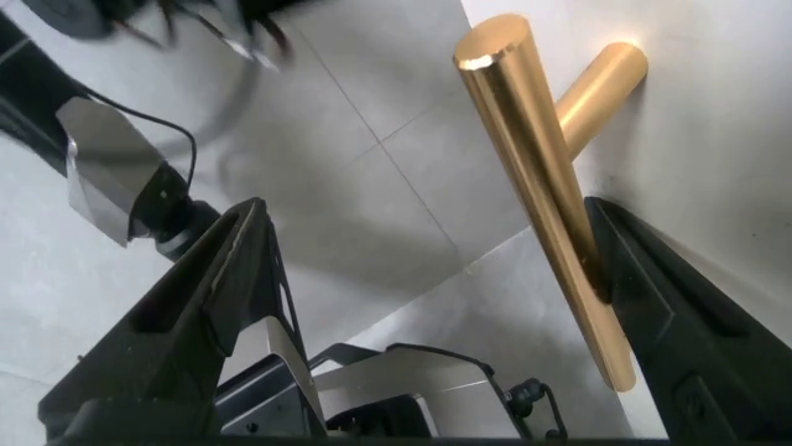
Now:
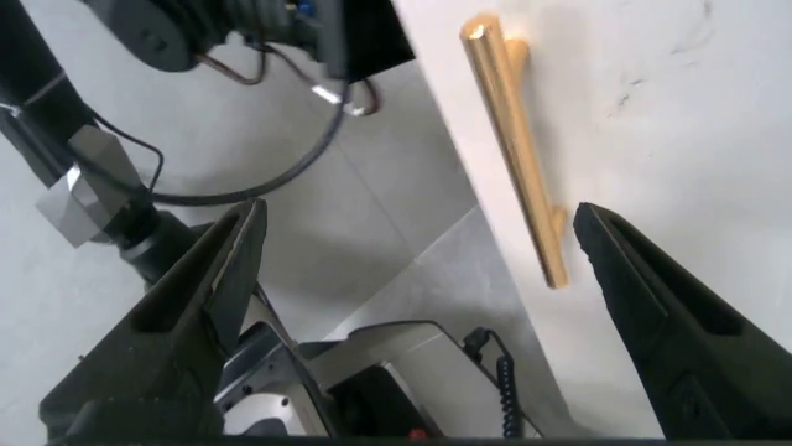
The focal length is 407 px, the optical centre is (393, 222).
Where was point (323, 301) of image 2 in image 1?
[372, 299]
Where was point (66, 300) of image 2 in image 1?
[124, 270]
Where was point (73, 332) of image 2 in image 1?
[132, 297]
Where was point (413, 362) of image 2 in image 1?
[447, 400]
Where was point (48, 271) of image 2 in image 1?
[108, 243]
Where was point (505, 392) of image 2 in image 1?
out of view
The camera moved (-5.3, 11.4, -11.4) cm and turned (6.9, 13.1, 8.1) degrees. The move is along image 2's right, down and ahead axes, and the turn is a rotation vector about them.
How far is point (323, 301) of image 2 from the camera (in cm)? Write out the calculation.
Same point in image 1: (372, 299)
Lens distortion: small
With the camera's turn undone = (372, 299) rotated by (-6.9, -13.1, -8.1) degrees = (290, 364)
Disparity in y = 364 - 301 = 63 px
Pixels from centre = 364 - 222 = 142 px
Depth = (focal length * move down - pixels from centre * move ahead) / disparity = (407 * 11.4 - 142 * (-11.4)) / 63 = (4639.8 - (-1618.8)) / 63 = 6258.6 / 63 = 99.3 cm
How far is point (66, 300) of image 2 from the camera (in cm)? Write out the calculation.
Same point in image 1: (124, 270)
Lens distortion: small
With the camera's turn undone = (124, 270) rotated by (-6.9, -13.1, -8.1) degrees = (-32, 392)
Disparity in x = -32 - 66 = -98 px
Pixels from centre = -32 - 393 = -425 px
Depth = (focal length * move right - pixels from centre * move ahead) / disparity = (407 * (-5.3) - (-425) * (-11.4)) / (-98) = (-2157.1 - 4845) / (-98) = -7002.1 / (-98) = 71.5 cm
